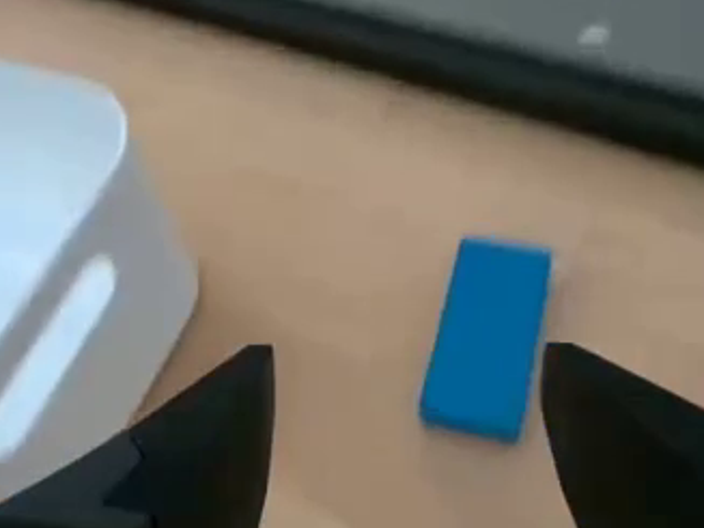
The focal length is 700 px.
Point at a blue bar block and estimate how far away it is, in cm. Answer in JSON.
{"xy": [481, 365], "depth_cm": 20.3}
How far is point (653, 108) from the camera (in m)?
0.23
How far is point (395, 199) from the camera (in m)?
0.25
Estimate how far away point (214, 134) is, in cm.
27.7
